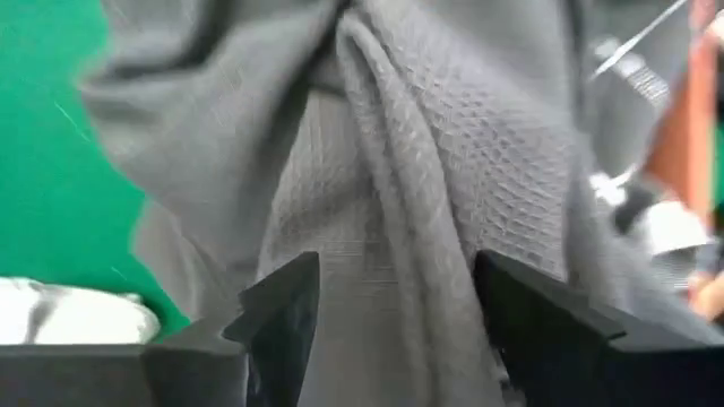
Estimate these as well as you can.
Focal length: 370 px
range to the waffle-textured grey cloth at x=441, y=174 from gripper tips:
3.3 centimeters
